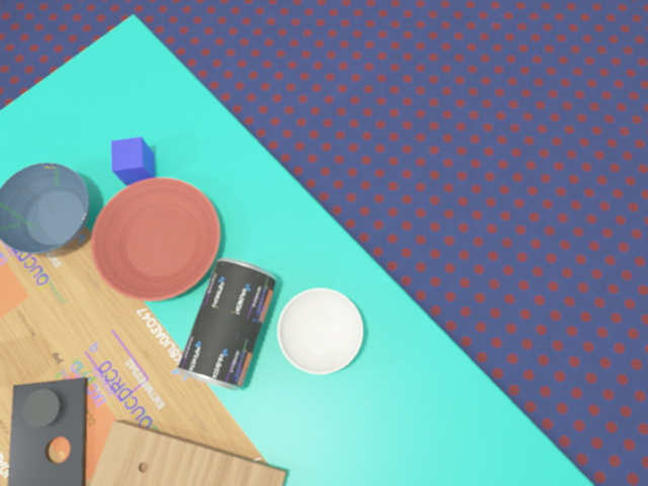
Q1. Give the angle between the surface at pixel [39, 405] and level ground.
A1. 0°

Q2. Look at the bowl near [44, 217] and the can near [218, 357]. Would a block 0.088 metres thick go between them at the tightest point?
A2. yes

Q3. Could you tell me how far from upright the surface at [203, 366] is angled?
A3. 87°

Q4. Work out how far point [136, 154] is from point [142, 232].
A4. 0.087 metres

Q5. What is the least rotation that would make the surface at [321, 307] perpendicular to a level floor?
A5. 44°

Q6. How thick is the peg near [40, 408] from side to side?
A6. 0.038 metres

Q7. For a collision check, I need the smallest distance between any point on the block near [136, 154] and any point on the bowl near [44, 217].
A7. 0.032 metres

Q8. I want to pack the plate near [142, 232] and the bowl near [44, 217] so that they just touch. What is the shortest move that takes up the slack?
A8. 0.009 metres

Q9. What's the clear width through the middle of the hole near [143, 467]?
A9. 0.010 metres

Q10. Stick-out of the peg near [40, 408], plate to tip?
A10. 0.006 metres

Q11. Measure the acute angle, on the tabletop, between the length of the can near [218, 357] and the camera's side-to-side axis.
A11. 73°

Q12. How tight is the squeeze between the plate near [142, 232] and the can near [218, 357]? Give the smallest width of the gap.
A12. 0.009 metres

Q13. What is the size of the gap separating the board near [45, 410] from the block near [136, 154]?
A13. 0.219 metres

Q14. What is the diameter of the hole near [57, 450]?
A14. 0.025 metres

